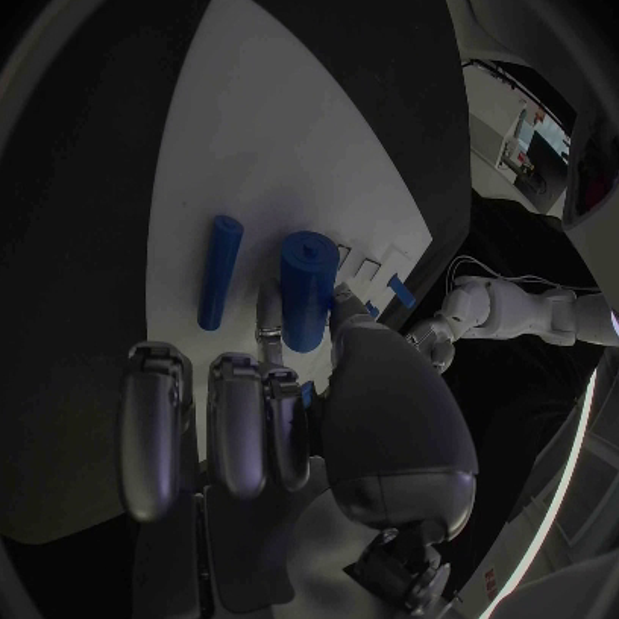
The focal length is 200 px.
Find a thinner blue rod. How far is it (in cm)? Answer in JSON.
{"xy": [217, 270], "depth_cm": 8.8}
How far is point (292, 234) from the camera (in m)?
0.111
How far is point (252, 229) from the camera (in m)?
0.102
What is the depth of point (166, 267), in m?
0.081
